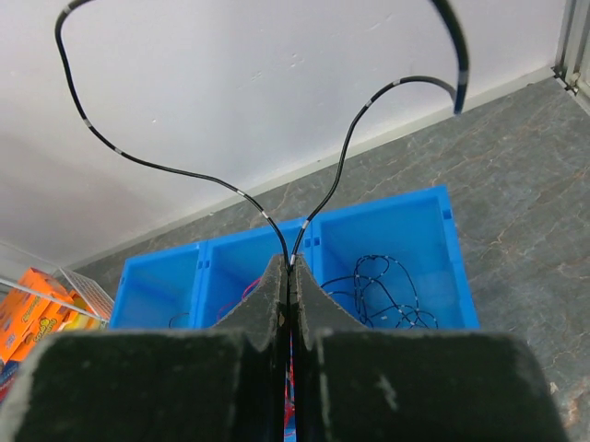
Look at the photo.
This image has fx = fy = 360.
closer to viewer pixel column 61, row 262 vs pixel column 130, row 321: pixel column 130, row 321
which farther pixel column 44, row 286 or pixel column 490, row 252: pixel column 44, row 286
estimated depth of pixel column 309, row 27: 453mm
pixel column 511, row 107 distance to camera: 516mm
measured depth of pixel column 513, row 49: 509mm
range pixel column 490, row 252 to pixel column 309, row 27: 358mm
